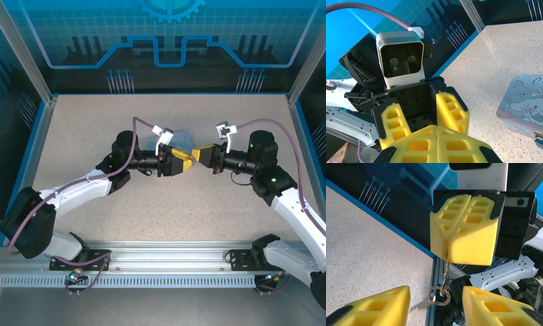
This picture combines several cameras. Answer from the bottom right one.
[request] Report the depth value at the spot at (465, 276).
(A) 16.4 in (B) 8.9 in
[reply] A
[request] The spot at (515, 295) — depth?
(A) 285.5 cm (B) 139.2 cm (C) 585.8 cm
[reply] A
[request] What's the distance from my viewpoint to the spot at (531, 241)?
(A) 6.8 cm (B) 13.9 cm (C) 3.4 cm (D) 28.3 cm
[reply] D
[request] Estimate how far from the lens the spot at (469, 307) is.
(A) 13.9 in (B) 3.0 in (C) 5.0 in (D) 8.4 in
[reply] B
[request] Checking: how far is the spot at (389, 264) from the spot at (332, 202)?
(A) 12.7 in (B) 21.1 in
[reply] A
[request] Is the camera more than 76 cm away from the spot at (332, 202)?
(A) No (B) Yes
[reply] A
